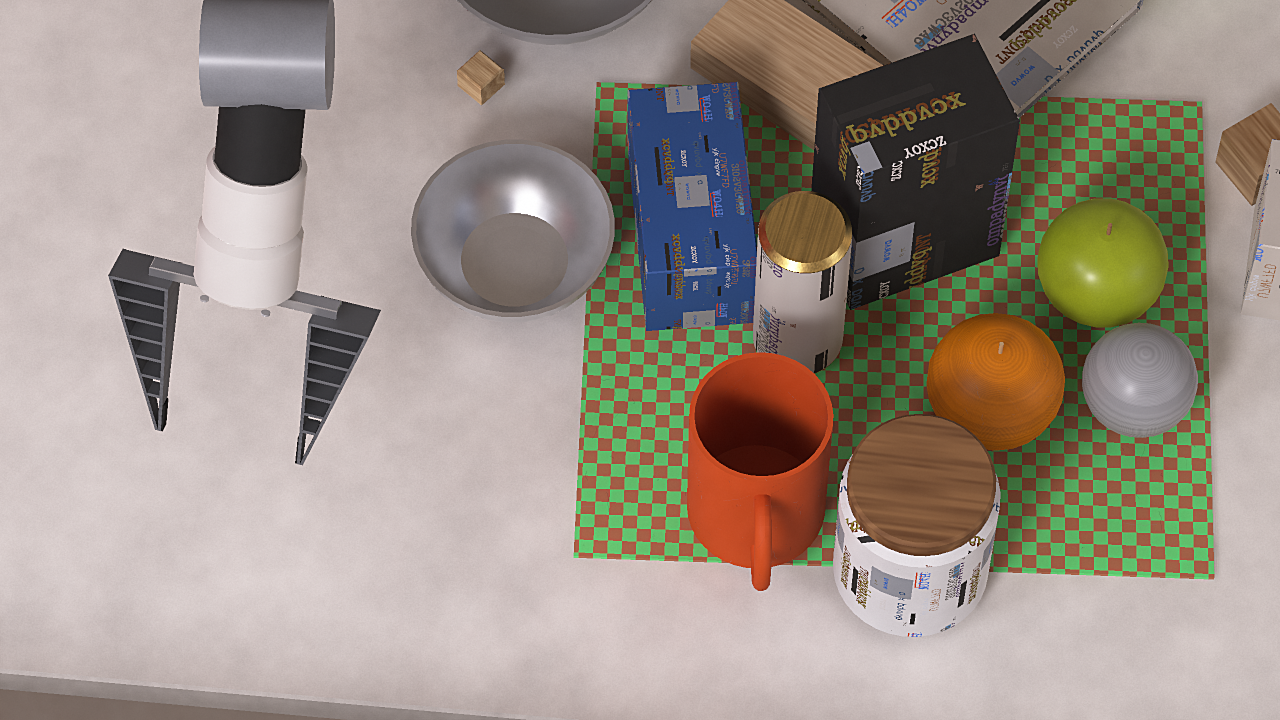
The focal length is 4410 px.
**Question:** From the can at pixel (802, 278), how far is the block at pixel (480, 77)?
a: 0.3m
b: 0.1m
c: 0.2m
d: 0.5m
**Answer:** a: 0.3m

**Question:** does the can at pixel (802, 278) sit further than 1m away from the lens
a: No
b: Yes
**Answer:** b: Yes

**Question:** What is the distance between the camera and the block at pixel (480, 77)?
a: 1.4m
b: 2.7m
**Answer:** b: 2.7m

